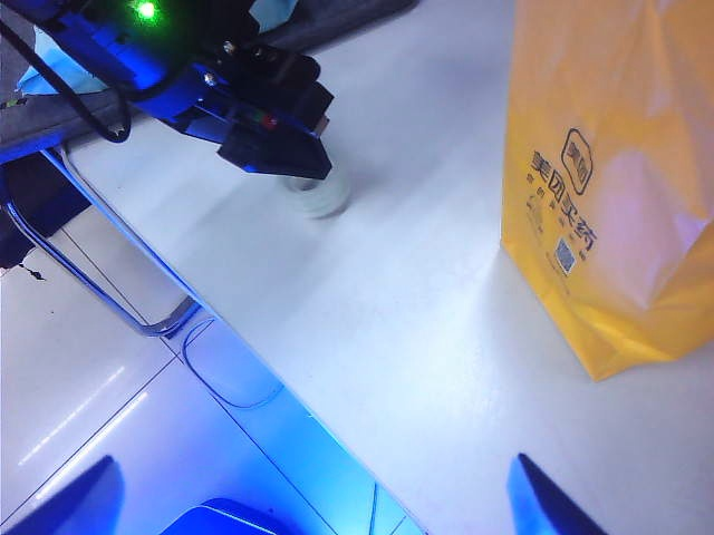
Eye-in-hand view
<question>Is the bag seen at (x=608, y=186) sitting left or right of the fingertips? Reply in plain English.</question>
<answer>The bag seen at (x=608, y=186) lies to the gripper's right.</answer>
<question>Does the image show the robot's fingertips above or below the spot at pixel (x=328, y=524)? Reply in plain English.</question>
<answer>In the image, the robot's fingertips are above the spot at pixel (x=328, y=524).</answer>
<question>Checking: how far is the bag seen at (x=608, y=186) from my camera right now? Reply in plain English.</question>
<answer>The bag seen at (x=608, y=186) has a depth from the camera of 16.4 cm.</answer>
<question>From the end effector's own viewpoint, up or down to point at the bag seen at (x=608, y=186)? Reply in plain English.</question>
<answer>To be aimed dead at the bag seen at (x=608, y=186), I should move in my camera view up.</answer>
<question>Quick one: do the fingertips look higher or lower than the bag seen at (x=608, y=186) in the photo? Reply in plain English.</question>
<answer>The fingertips are lower in the photo.</answer>
